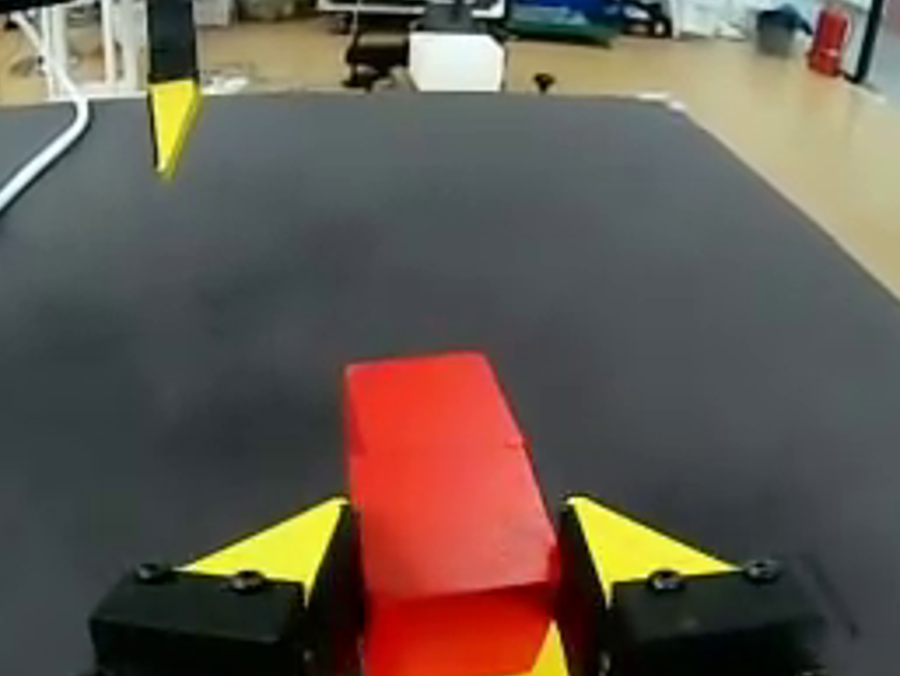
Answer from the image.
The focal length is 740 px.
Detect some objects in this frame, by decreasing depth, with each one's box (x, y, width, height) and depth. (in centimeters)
1. red fire extinguisher: [805, 7, 42, 70]; 423.6 cm
2. yellow block: [147, 81, 53, 94]; 27.3 cm
3. yellow block: [182, 497, 165, 91]; 8.9 cm

